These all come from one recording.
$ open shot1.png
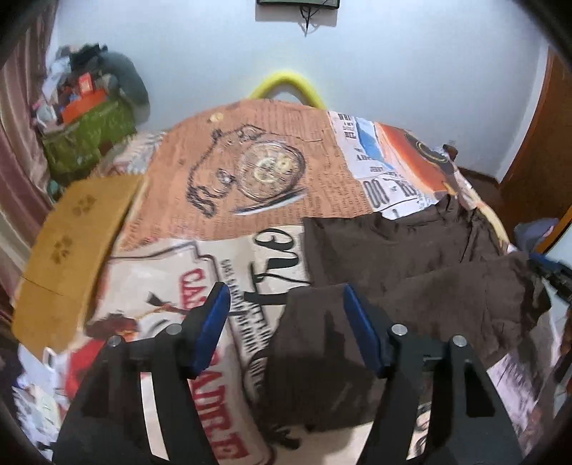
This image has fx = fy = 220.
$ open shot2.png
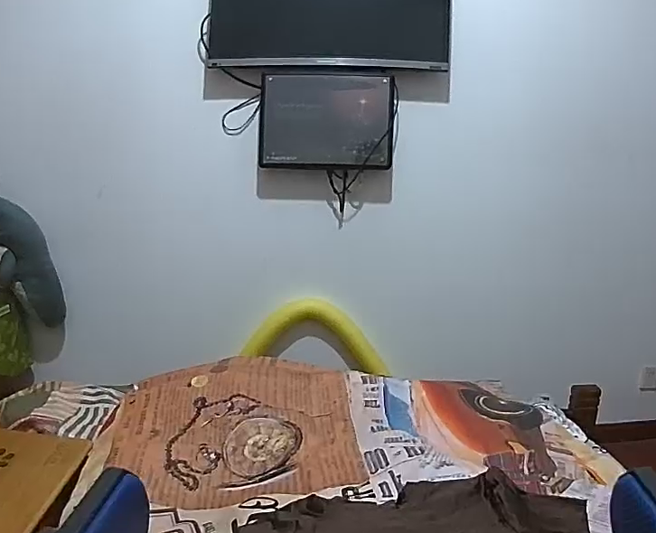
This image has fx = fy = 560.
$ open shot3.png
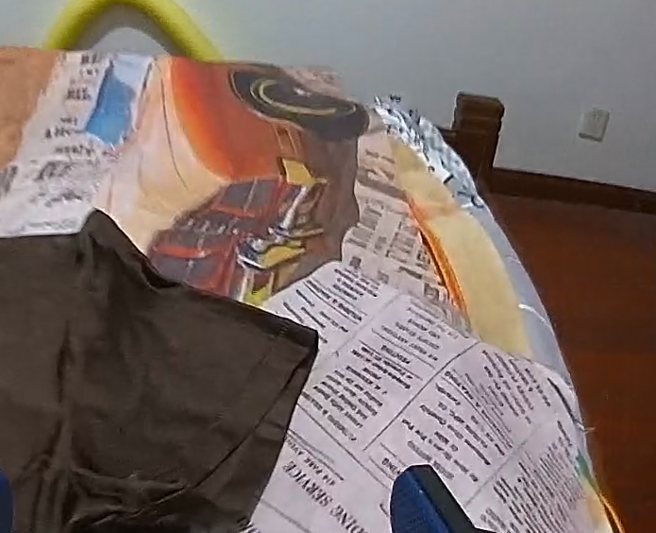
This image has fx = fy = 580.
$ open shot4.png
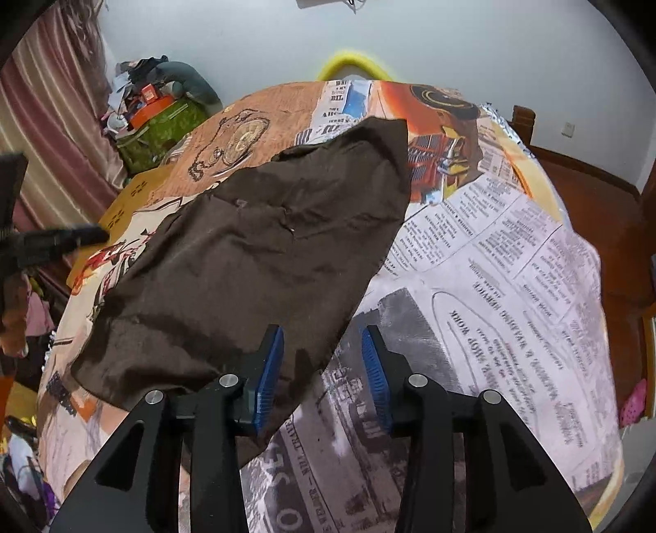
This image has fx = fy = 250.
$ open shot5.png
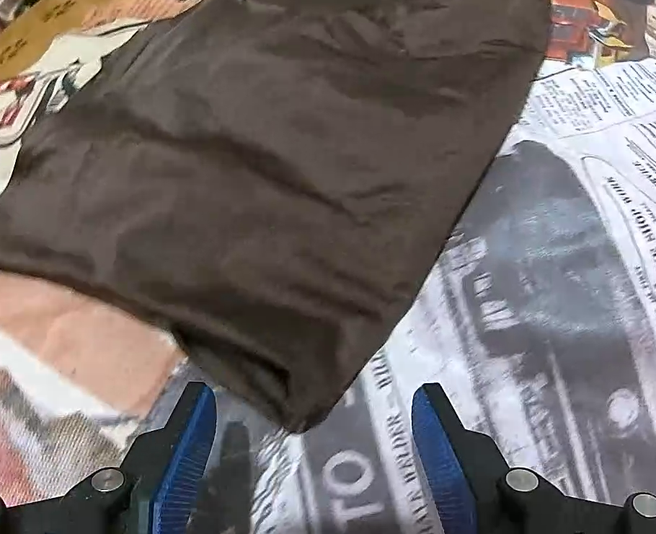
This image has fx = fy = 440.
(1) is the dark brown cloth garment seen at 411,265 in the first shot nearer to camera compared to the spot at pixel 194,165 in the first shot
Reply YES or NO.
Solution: YES.
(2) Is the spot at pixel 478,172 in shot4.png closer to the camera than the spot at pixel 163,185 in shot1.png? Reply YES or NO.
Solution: YES.
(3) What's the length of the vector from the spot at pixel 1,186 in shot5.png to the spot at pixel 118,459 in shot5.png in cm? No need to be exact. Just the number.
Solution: 21
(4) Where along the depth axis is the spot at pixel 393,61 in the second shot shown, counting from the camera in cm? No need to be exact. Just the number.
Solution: 159
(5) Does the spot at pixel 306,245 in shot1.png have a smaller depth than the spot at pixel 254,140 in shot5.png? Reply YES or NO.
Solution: NO.
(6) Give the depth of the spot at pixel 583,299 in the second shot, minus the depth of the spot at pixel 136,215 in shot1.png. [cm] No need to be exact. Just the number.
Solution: 144
